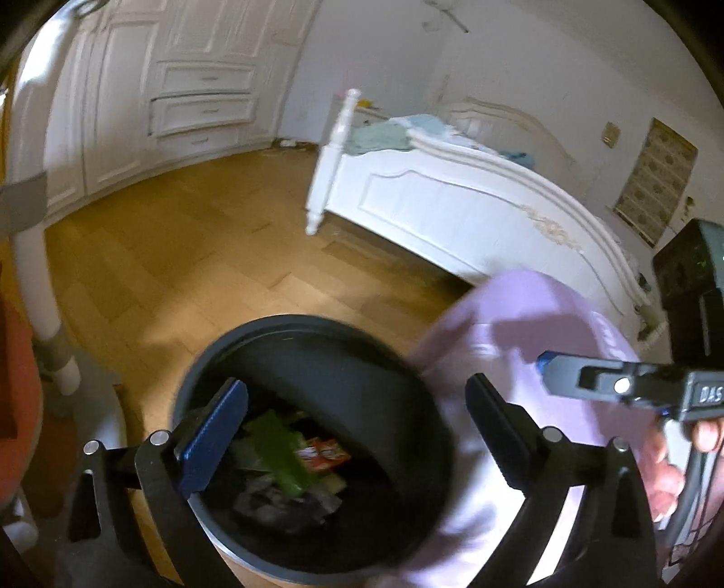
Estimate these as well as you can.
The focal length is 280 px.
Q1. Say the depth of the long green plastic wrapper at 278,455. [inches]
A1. 15.1 inches.

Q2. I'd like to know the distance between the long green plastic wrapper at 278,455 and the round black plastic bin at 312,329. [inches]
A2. 9.2 inches.

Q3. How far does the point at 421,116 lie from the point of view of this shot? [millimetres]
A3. 985 millimetres.

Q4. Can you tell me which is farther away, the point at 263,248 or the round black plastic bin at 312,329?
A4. The point at 263,248.

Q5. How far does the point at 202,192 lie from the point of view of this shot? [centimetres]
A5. 130.8 centimetres.

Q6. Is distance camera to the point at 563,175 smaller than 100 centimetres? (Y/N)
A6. N.

